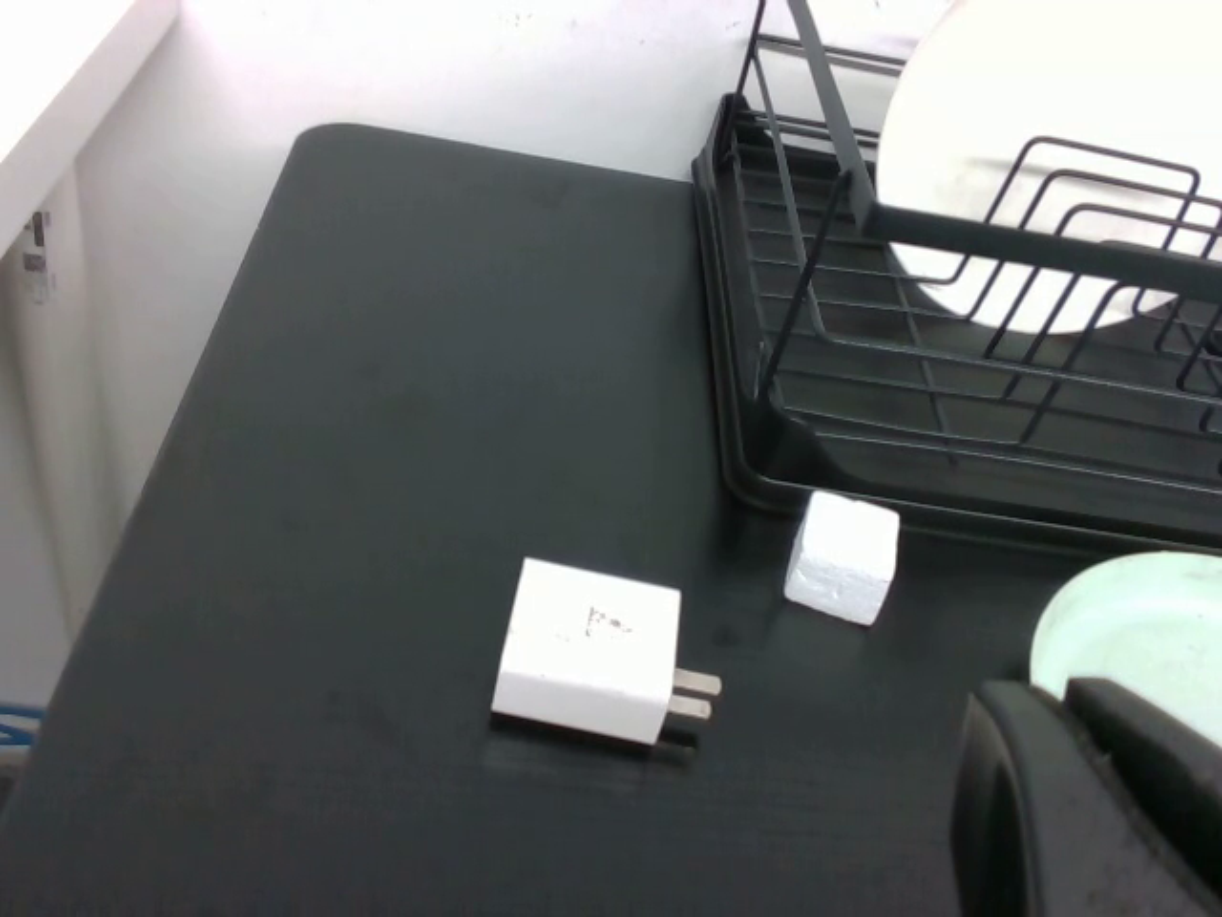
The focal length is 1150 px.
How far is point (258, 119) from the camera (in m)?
0.709
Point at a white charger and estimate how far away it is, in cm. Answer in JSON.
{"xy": [590, 652], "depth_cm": 35.8}
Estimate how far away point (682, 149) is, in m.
0.715
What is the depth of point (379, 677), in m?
0.376
